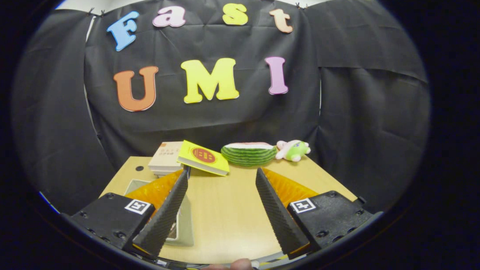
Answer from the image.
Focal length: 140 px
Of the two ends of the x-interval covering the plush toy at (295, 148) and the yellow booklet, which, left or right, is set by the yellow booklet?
left
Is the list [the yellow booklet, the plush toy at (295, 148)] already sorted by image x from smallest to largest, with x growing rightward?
yes
